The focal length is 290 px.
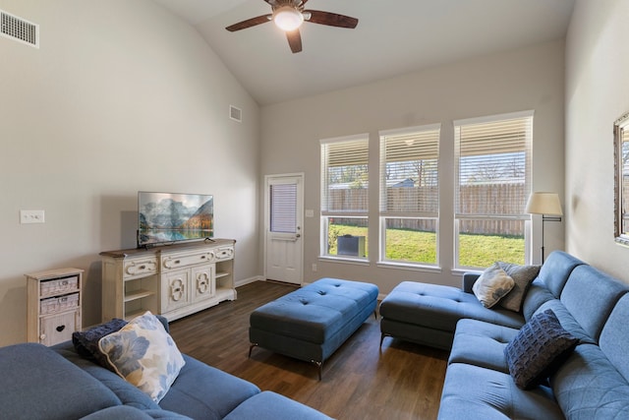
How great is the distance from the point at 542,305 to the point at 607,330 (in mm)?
796

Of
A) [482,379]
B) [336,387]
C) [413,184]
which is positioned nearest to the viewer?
[482,379]

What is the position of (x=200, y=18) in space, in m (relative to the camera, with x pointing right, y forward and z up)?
(-1.66, 4.18, 2.80)

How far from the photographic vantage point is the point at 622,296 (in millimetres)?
1450

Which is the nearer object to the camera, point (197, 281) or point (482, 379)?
point (482, 379)

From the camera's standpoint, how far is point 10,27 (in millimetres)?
2707

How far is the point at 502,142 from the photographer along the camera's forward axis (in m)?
3.67

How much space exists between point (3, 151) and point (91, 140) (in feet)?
2.46

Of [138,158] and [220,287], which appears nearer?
[138,158]

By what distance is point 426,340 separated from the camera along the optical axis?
2691 mm

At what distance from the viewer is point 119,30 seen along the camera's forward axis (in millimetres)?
3490

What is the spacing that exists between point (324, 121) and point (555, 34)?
3089 millimetres

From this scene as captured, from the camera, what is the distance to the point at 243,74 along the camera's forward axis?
16.3ft

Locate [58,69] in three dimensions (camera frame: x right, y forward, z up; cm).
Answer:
(-268, 300, 147)

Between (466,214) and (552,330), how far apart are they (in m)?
2.52

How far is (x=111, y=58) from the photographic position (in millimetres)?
3422

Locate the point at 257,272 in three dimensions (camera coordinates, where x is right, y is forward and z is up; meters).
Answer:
(-1.10, 5.57, -1.22)

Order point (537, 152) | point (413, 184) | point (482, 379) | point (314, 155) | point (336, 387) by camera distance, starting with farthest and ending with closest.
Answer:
point (314, 155), point (413, 184), point (537, 152), point (336, 387), point (482, 379)

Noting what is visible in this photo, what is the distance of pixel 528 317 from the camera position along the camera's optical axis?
2252 mm

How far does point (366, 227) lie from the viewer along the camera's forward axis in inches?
181

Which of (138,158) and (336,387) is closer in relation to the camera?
(336,387)

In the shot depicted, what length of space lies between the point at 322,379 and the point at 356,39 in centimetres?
403

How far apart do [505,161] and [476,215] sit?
768 millimetres
